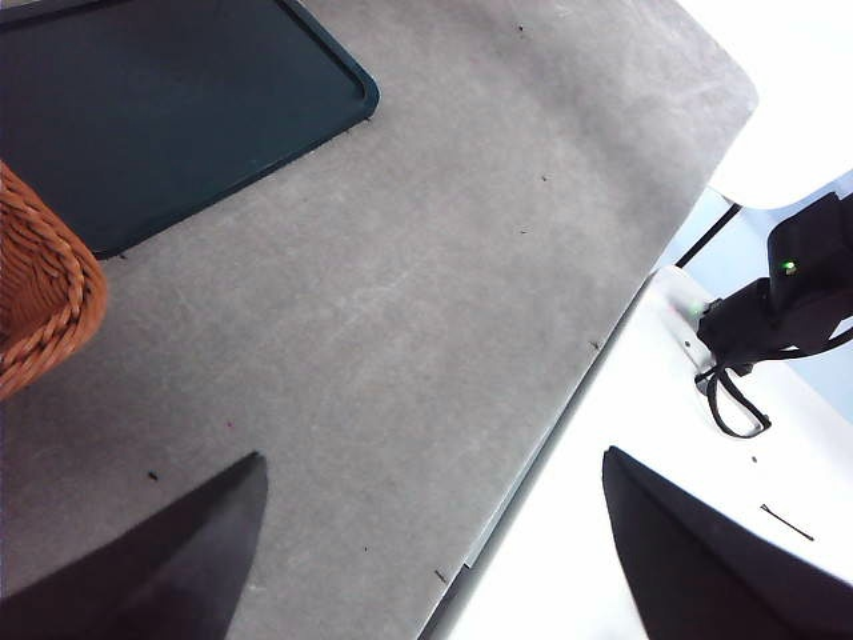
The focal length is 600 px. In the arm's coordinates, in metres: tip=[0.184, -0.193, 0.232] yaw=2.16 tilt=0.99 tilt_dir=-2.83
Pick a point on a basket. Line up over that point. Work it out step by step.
Basket: at (51, 279)
Spot straight below the gripper: (264, 611)
Gap right in the picture ~ -0.119 m
Gap up in the picture ~ 0.117 m
Picture right, in the arm's axes = (cos(yaw), sin(yaw)) = (cos(2.16), sin(2.16)) = (-0.556, 0.831)
Picture up, in the arm's axes = (-sin(yaw), cos(yaw)) = (-0.831, -0.556)
Move = gap right * picture right + gap up * picture up = -0.119 * (-0.556, 0.831) + 0.117 * (-0.831, -0.556) = (-0.031, -0.164) m
Goal = tip + move = (0.184, -0.193) + (-0.031, -0.164) = (0.153, -0.357) m
Length of the move = sqrt((-0.031)**2 + (-0.164)**2) = 0.167 m
Already lined up (within 0.02 m)? 0.167 >= 0.02, so no
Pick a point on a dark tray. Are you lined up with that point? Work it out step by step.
Dark tray: at (147, 107)
Spot straight below the gripper: (264, 611)
Gap right in the picture ~ -0.118 m
Gap up in the picture ~ 0.277 m
Picture right, in the arm's axes = (cos(yaw), sin(yaw)) = (cos(2.16), sin(2.16)) = (-0.556, 0.831)
Picture up, in the arm's axes = (-sin(yaw), cos(yaw)) = (-0.831, -0.556)
Move = gap right * picture right + gap up * picture up = -0.118 * (-0.556, 0.831) + 0.277 * (-0.831, -0.556) = (-0.165, -0.252) m
Goal = tip + move = (0.184, -0.193) + (-0.165, -0.252) = (0.019, -0.445) m
Length of the move = sqrt((-0.165)**2 + (-0.252)**2) = 0.301 m
Lined up (within 0.02 m)? 0.301 >= 0.02, so no
